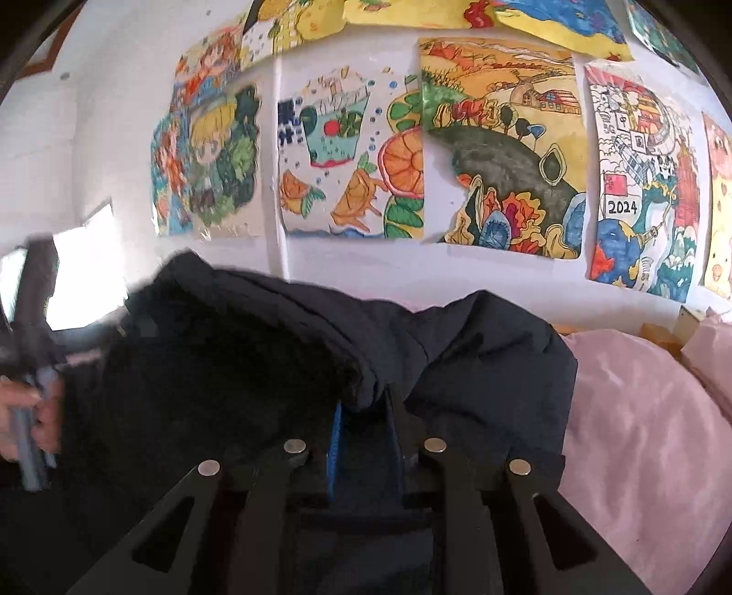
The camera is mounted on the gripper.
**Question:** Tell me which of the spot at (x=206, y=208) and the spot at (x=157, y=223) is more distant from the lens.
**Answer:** The spot at (x=157, y=223).

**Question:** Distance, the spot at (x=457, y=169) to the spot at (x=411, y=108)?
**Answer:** 12.4 centimeters.

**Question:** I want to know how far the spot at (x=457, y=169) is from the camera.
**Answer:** 36.1 centimeters.

